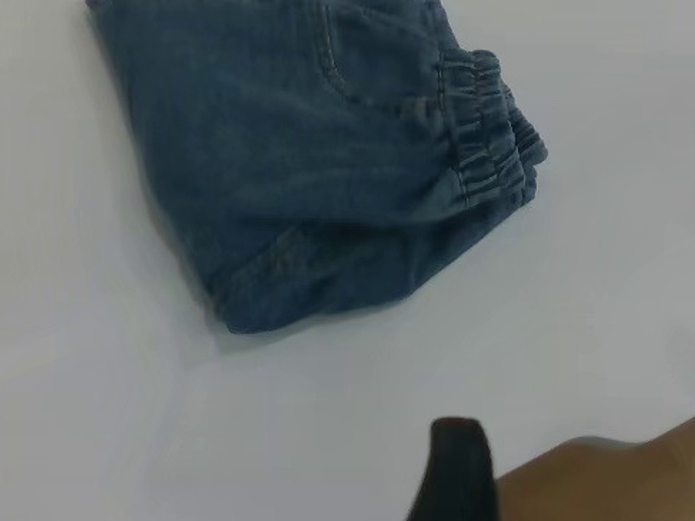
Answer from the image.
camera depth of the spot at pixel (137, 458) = 481 millimetres
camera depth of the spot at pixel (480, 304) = 589 millimetres
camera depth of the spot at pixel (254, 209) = 516 millimetres
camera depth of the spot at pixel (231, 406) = 509 millimetres
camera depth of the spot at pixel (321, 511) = 498 millimetres
